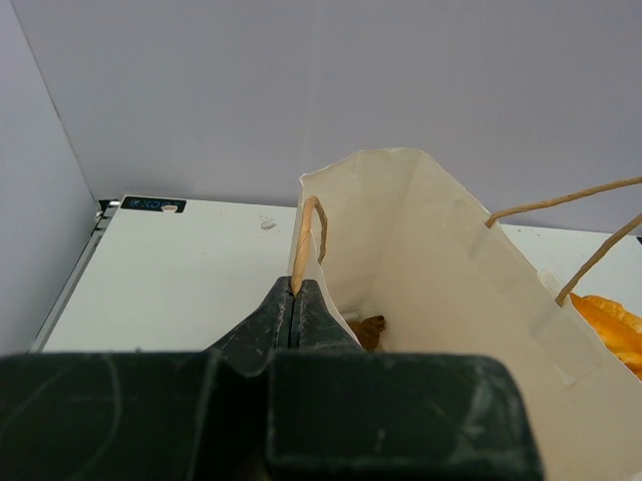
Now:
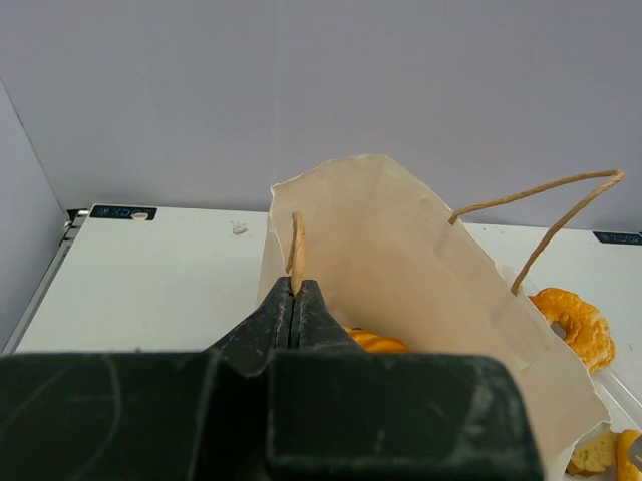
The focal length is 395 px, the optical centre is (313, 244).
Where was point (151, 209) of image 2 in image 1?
[181, 202]
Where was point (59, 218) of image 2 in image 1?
[91, 208]
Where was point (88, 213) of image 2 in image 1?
[119, 204]
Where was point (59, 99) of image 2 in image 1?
[94, 91]
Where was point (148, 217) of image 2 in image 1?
[178, 210]
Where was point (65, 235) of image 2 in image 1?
[97, 225]
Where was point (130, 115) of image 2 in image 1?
[163, 108]
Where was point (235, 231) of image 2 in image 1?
[263, 226]
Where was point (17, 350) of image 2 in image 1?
[48, 341]
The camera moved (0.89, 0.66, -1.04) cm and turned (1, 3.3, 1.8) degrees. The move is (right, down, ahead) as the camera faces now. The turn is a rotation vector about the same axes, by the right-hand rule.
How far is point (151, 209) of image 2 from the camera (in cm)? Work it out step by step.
Same point in image 1: (181, 202)
Lens distortion: small
Corrected for the turn = (181, 202) rotated by (-1, -3.3, -1.8) degrees = (154, 213)
Disparity in y = 213 - 209 = 4 px, too small to triangulate
Estimated depth ≈ 71.8 cm
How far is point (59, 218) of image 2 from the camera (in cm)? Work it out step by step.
Same point in image 1: (91, 208)
Lens distortion: small
Corrected for the turn = (91, 208) rotated by (-1, -3.3, -1.8) degrees = (59, 221)
Disparity in y = 221 - 218 = 3 px, too small to triangulate
Estimated depth ≈ 69.8 cm
